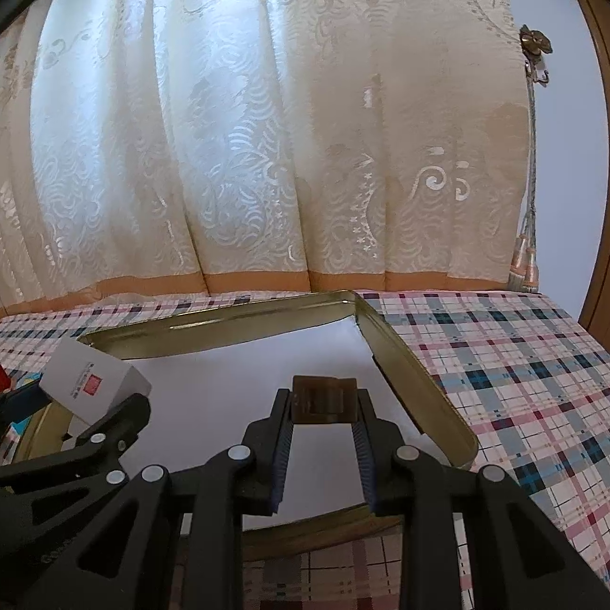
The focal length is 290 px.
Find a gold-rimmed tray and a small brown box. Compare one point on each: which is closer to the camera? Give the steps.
Gold-rimmed tray: pixel (415, 375), depth ≈ 18.3 cm
Small brown box: pixel (324, 399), depth ≈ 10.3 cm
Depths: 10.3 < 18.3
Closer: small brown box
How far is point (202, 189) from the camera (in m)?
0.31
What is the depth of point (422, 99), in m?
0.24
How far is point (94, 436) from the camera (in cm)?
8.6
